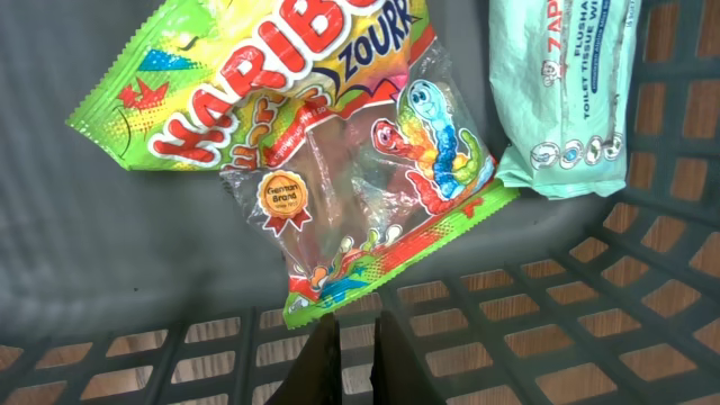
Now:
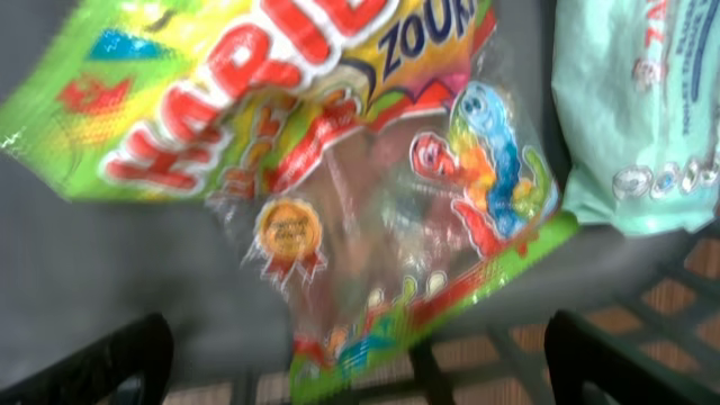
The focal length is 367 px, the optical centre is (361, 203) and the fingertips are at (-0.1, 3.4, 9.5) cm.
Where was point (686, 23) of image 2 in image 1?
[580, 32]
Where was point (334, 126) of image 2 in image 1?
[314, 114]
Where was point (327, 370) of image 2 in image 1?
[315, 303]
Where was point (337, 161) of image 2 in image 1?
[315, 140]
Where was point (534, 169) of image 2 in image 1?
[469, 145]
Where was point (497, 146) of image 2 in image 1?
[438, 128]
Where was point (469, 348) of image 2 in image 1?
[428, 290]
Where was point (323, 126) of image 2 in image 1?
[305, 115]
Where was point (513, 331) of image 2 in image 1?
[464, 278]
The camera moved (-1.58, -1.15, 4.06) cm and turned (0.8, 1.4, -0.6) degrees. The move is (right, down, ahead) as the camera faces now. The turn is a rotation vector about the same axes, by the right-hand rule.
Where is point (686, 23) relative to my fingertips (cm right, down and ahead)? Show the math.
Match in image 1: (580, 32)
Lens distortion: small
Without the rotation = (580, 32) rotated by (-0.8, -1.4, 0.6) degrees = (568, 43)
Shift in x = 568 - 686 = -118 px
Pixels from centre = 568 - 361 = 207 px
Depth = (focal length * move right - pixels from centre * move ahead) / shift = (367 * (-1.58) - 207 * 4.06) / (-118) = (-579.86 - 840.42) / (-118) = -1420.28 / (-118) = 12.0 cm
Right of the camera ~ 10.8 cm
Down from the camera ~ -6.0 cm
Offset = (right, down, depth) - fingertips = (10.8, -6.0, 12.0) - (-0.1, 3.4, 9.5) = (10.9, -9.4, 2.5) cm
Between the fingers? no
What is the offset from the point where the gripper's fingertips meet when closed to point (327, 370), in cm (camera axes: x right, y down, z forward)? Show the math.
Match in image 1: (315, 303)
Lens distortion: small
Without the rotation = (315, 303) rotated by (-0.8, -1.4, 0.6) degrees = (305, 308)
Shift in y = 308 - 370 = -62 px
Pixels from centre = 308 - 203 = 105 px
Depth = (focal length * move down - pixels from centre * move ahead) / shift = (367 * (-1.15) - 105 * 4.06) / (-62) = (-422.05 - 426.3) / (-62) = -848.35 / (-62) = 13.7 cm
Right of the camera = (x - centre x) * depth / focal length = (327 - 361) * 13.7 / 367 = -1.3 cm
Down from the camera = (y - centre y) * depth / focal length = (370 - 203) * 13.7 / 367 = 6.2 cm
Offset = (right, down, depth) - fingertips = (-1.3, 6.2, 13.7) - (-0.1, 3.4, 9.5) = (-1.2, 2.8, 4.2) cm
Between the fingers? no
